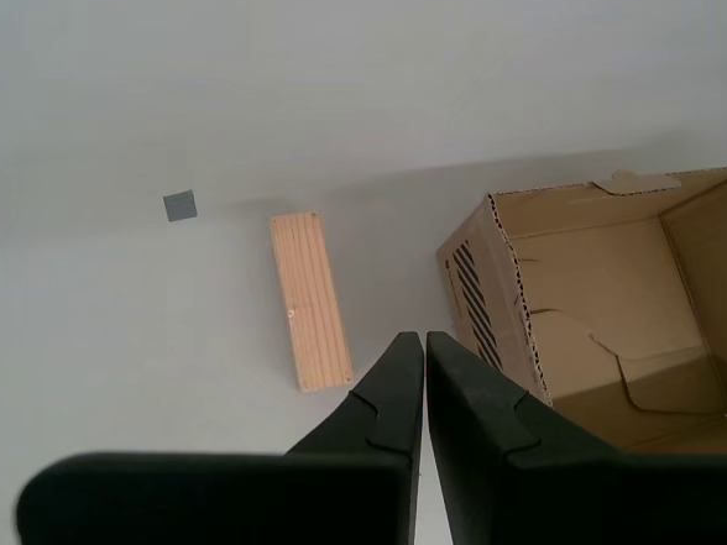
- Can you estimate how far the spot at pixel <179, 426> is from the spot at pixel <111, 241>?
A: 15.2 centimetres
B: 1.9 centimetres
C: 7.6 centimetres
D: 3.8 centimetres
- A
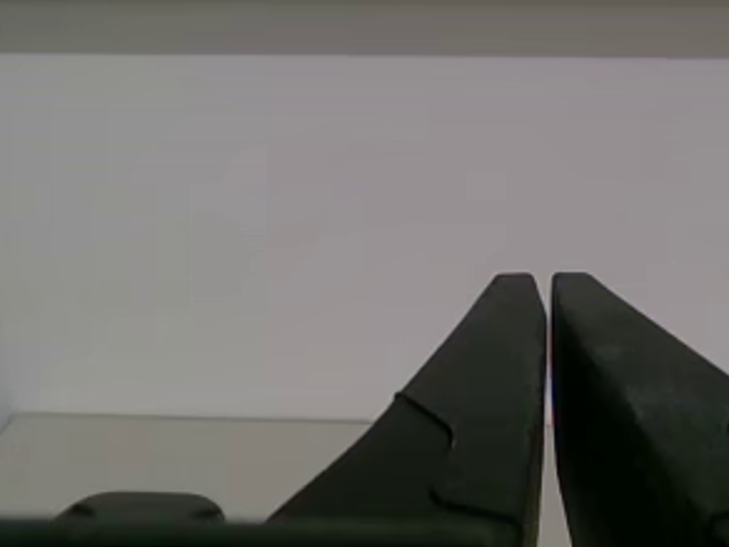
- Can you estimate how far the spot at pixel <61, 126> is from the spot at pixel <8, 76>?
A: 3.8 centimetres
B: 6.2 centimetres
- A
